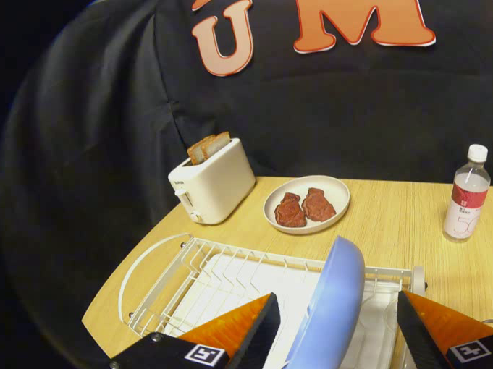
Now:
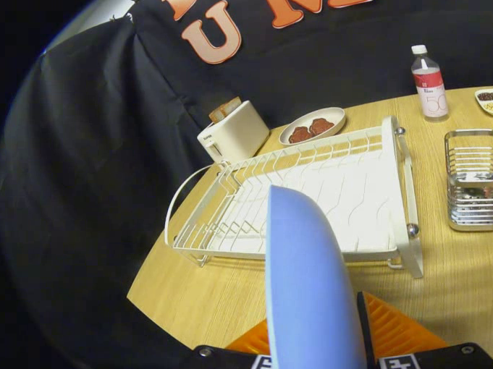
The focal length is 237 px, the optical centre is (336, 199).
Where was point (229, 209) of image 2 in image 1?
[188, 294]
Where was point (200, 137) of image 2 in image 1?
[173, 177]
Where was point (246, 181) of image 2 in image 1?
[214, 258]
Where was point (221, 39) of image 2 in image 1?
[230, 47]
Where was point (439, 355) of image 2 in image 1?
on the gripper
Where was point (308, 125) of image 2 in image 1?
[301, 195]
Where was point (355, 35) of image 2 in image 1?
[391, 89]
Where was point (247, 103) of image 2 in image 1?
[236, 143]
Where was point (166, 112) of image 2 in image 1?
[152, 116]
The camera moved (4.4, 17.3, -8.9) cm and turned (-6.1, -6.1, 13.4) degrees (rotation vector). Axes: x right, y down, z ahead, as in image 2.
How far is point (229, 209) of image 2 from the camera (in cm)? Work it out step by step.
Same point in image 1: (188, 294)
Lens distortion: too large to triangulate
Depth ~ 46.3 cm
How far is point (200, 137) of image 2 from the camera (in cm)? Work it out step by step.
Same point in image 1: (173, 177)
Lens distortion: too large to triangulate
Depth ~ 54.5 cm
